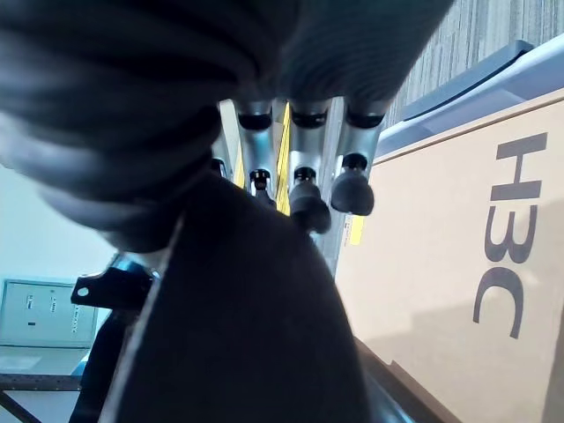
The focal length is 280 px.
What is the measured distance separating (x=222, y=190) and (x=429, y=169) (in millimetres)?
403

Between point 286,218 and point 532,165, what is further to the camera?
point 532,165

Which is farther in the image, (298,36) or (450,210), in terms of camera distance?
(450,210)

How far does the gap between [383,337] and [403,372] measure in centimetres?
5.6

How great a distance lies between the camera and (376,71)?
8.7 centimetres

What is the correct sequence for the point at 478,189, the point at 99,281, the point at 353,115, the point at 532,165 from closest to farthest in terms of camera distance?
1. the point at 353,115
2. the point at 99,281
3. the point at 532,165
4. the point at 478,189

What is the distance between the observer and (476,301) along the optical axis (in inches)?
11.17

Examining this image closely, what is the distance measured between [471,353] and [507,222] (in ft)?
0.45

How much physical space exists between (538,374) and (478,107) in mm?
307

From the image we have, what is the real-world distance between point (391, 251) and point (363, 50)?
16.01 inches

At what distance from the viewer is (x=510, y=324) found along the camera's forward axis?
0.808ft

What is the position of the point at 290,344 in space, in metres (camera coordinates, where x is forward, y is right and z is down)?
(0.066, 0.006, 0.028)

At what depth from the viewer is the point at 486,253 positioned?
0.932ft

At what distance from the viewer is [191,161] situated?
62 mm

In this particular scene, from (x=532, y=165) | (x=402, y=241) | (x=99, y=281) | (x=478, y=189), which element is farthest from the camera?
(x=402, y=241)

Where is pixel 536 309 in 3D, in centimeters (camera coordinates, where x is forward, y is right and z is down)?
(22.8, 22.4, 7.0)

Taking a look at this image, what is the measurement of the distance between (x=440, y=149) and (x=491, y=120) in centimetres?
7.8

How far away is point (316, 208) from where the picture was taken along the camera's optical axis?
0.11m

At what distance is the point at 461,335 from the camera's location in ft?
0.97

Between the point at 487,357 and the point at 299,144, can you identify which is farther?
the point at 487,357

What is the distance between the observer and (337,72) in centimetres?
8.8

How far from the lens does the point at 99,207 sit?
0.199 feet

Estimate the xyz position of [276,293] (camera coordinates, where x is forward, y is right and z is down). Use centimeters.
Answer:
(6.8, 0.2, 1.7)
